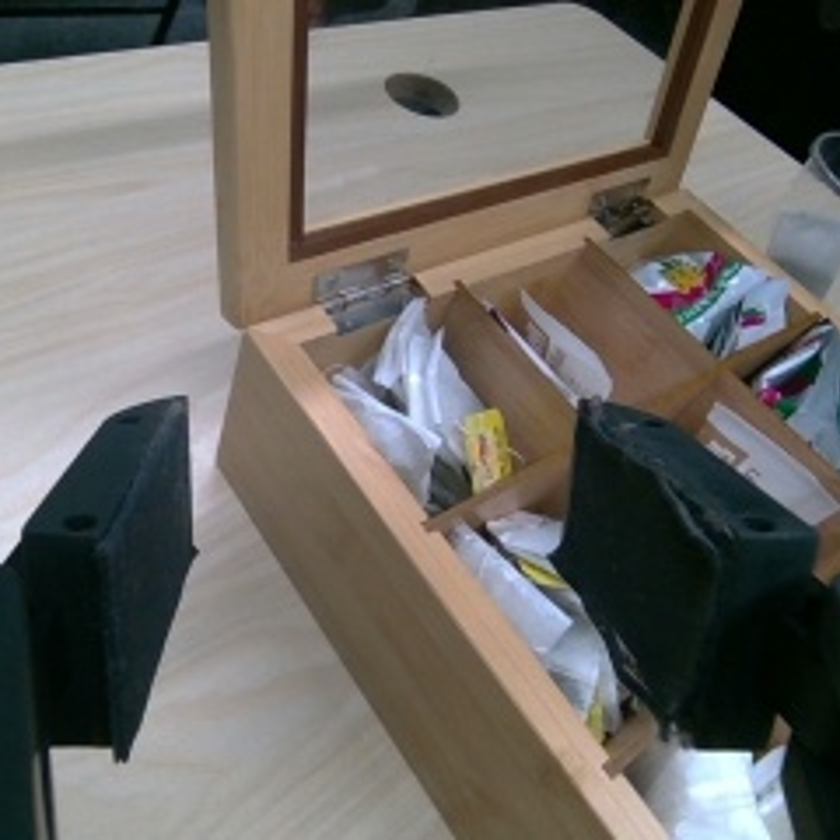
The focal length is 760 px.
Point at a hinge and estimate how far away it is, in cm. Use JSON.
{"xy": [365, 288], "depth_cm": 24.9}
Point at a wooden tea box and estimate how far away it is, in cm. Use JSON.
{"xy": [446, 148], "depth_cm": 25.6}
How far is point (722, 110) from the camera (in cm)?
56.4
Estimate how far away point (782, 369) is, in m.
0.272
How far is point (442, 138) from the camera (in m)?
0.253
